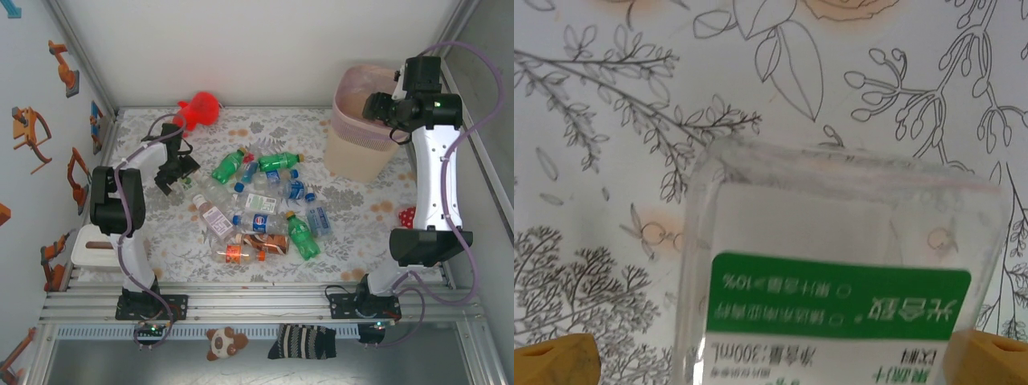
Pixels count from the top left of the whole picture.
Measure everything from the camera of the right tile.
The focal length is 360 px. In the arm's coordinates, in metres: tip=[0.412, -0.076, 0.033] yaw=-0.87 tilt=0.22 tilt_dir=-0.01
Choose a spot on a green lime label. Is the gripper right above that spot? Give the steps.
Green lime label: pixel (840, 272)
Where the gripper would land: (770, 349)
Offset right in the picture ~ 0.010 m
Offset up in the picture ~ 0.031 m
Picture right, in the arm's axes = (cos(yaw), sin(yaw)) = (cos(-0.87), sin(-0.87)) = (0.645, -0.764)
Picture up, in the arm's axes = (-sin(yaw), cos(yaw)) = (0.764, 0.645)
Move = offset right * picture right + offset up * picture up = 0.010 * (0.645, -0.764) + 0.031 * (0.764, 0.645) = (0.030, 0.012) m
Goal = tip + move = (0.412, -0.076) + (0.030, 0.012) = (0.442, -0.064) m
Length of the move = sqrt(0.030**2 + 0.012**2) = 0.032 m
Lined up (within 0.02 m)? 0.032 >= 0.02, so no
